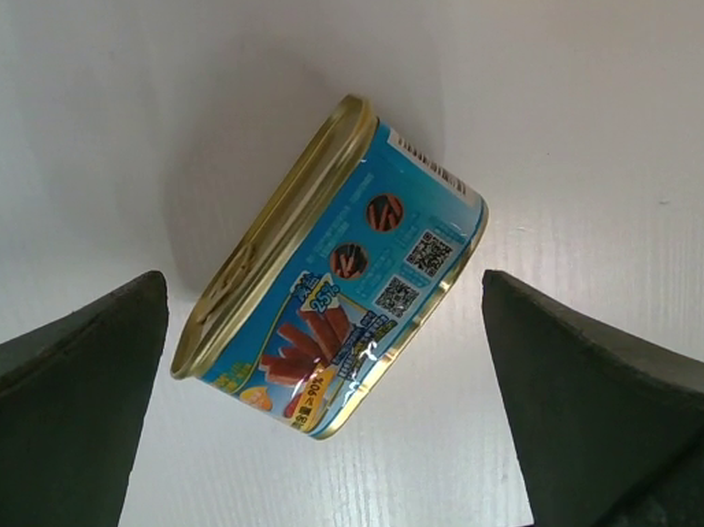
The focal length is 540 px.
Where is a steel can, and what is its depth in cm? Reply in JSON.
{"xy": [369, 232], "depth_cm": 14.6}
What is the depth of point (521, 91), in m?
0.19
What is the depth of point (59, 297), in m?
0.20
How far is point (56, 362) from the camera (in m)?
0.09
